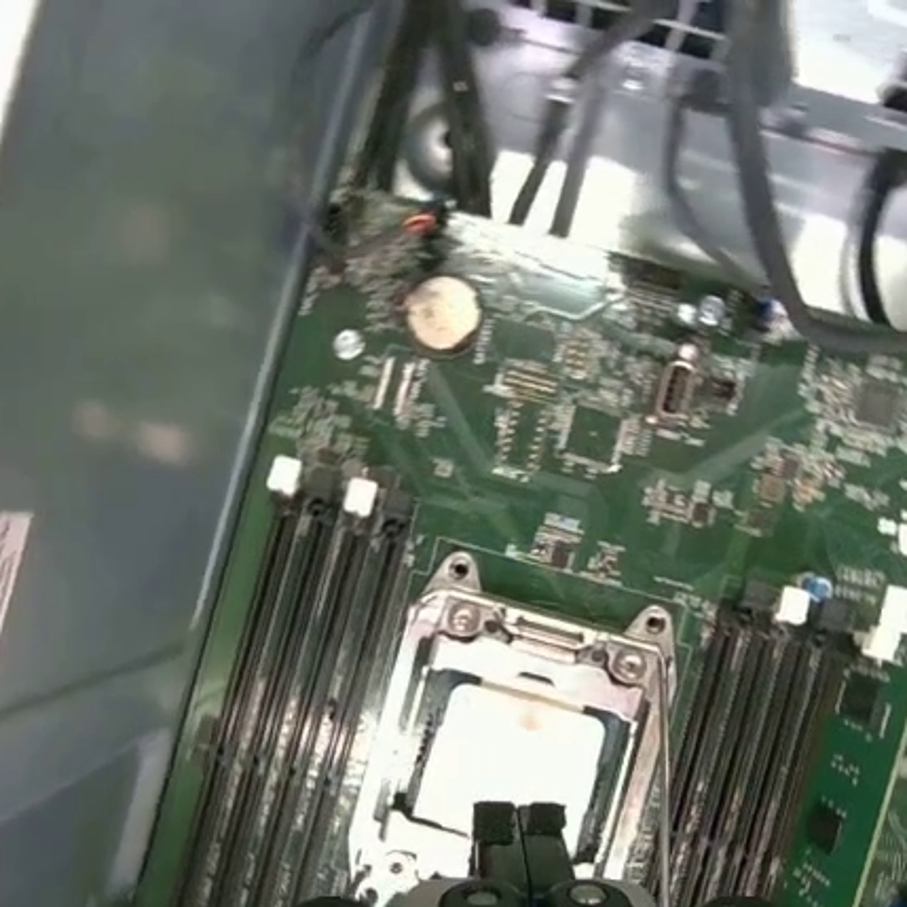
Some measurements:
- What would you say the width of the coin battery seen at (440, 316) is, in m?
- 0.02m
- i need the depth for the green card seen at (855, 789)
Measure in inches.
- 8in
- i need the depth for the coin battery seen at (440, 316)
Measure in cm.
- 23cm
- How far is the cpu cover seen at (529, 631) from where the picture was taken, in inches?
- 9in
